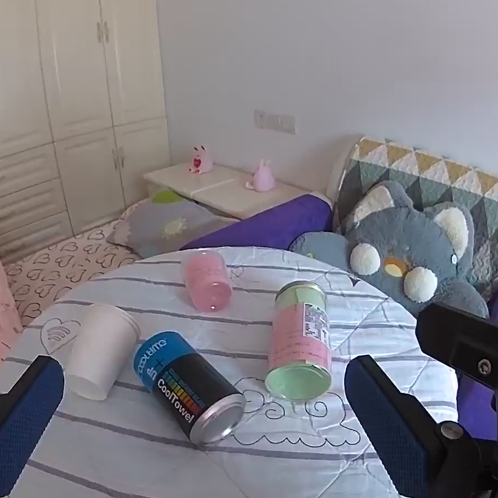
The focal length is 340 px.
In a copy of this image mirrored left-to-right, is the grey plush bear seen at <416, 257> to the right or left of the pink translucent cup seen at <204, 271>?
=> Left.
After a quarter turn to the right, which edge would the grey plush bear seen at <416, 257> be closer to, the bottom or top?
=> Bottom.
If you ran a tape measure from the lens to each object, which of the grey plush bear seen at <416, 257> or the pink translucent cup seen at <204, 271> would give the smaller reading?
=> The pink translucent cup.
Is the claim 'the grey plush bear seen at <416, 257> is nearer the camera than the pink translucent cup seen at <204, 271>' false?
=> Yes.
